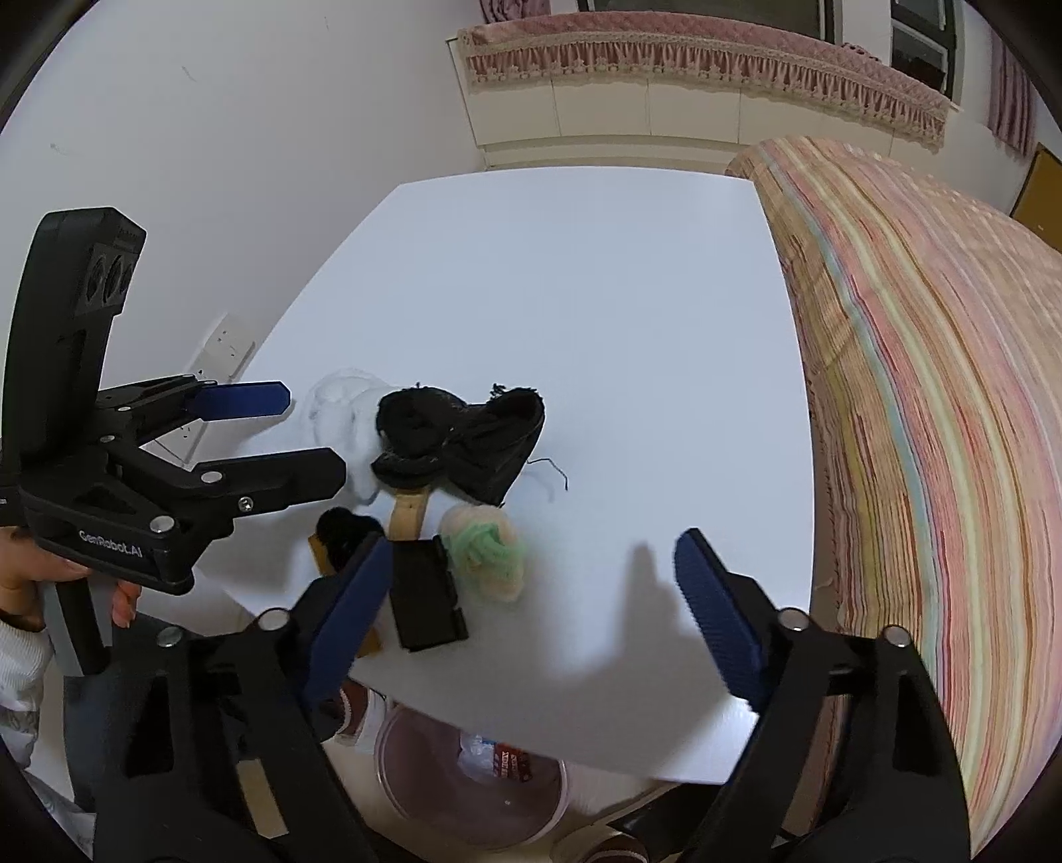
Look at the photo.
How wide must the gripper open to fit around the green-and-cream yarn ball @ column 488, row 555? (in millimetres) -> ~27 millimetres
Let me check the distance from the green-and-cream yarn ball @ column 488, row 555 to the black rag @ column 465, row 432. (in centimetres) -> ~4.2 centimetres
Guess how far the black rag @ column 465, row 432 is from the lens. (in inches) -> ~5.4 inches
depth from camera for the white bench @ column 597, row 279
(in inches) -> ~8.5 inches
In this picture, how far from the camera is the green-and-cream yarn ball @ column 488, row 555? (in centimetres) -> ~13.1 centimetres
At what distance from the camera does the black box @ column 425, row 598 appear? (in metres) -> ~0.134 metres
